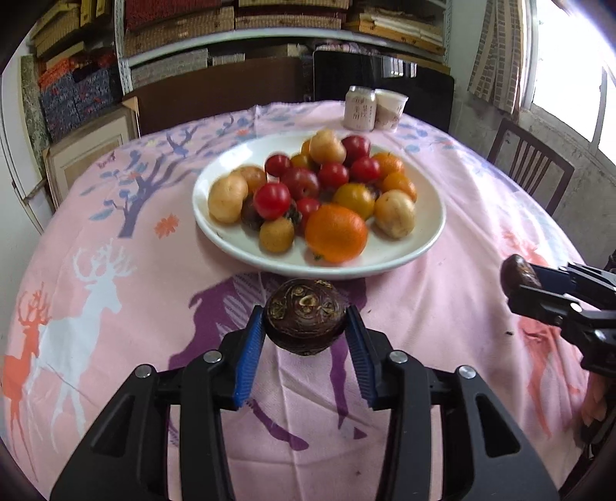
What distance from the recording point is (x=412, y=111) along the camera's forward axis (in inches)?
44.25

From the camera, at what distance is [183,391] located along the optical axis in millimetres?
57

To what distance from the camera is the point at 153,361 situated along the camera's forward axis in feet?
0.434

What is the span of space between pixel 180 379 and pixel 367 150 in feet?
0.868

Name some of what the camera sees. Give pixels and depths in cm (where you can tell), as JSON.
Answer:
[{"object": "pink tablecloth", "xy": [115, 308], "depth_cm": 15.6}, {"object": "white plate", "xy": [435, 231], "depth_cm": 18.0}, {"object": "dark water chestnut", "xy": [306, 321]}]

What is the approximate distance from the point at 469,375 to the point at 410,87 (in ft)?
4.883

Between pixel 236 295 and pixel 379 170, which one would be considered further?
pixel 379 170

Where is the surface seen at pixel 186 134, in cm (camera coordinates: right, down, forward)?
(-26.0, -26.3, 42.9)

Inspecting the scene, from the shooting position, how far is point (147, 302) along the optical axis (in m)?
0.165

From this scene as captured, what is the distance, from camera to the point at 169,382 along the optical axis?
6.6 cm

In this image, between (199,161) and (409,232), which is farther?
(199,161)

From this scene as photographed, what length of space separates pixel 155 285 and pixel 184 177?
18.3 cm

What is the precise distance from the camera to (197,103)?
0.872m

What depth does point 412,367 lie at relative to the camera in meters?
0.070

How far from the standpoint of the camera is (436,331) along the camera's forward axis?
0.154 metres

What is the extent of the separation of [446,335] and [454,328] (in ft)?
0.039

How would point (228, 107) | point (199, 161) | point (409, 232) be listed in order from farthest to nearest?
point (228, 107) > point (199, 161) > point (409, 232)

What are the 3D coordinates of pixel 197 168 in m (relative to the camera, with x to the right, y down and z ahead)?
(-0.158, -0.126, 0.308)
